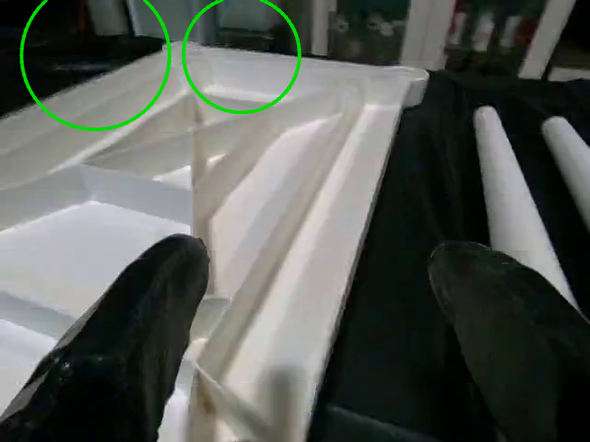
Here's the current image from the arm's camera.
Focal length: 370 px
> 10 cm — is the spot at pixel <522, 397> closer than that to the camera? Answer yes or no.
yes
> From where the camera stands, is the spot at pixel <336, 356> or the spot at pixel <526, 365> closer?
the spot at pixel <526, 365>
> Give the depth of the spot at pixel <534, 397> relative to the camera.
6.4 cm
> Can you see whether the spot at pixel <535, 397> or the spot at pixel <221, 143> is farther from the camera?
the spot at pixel <221, 143>
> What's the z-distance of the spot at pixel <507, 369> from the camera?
7.2 cm
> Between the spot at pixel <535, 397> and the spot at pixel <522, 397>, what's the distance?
0.4 cm
